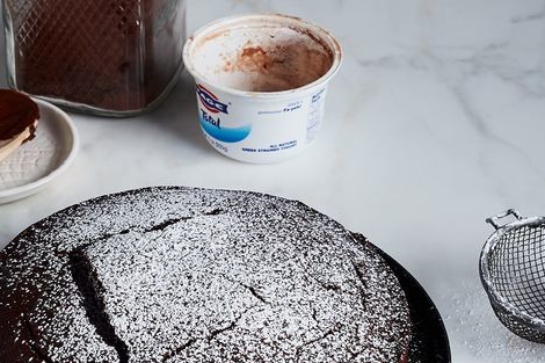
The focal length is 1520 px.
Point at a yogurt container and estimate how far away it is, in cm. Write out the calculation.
Pixel: (261, 84)
Edge pixels: (238, 160), (282, 15)
Size in the image = √((282 − 238)² + (160 − 15)²) = 152 px
Actual size ≈ 9.3 cm
Depth = focal length × actual size ÷ size in the image = 1520 × 9.3 ÷ 152 = 93.0 cm
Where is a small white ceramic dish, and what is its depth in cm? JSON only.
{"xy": [5, 173], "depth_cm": 91.7}
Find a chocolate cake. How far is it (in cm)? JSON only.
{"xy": [190, 348], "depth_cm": 74.1}
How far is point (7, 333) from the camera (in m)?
0.758
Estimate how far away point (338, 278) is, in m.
0.784
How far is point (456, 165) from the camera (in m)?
0.949
